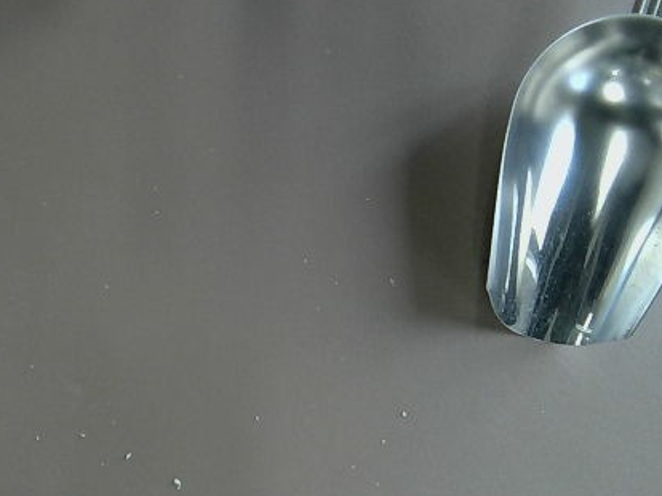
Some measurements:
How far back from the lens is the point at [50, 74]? I'd say 36.9 centimeters.
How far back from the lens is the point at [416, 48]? I'd say 37.7 centimeters.
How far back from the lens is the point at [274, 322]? I'd say 35.7 centimeters.
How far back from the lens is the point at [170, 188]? I'd say 36.4 centimeters.
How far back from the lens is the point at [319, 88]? I'd say 37.3 centimeters.
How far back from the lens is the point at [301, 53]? I'd say 37.5 centimeters.
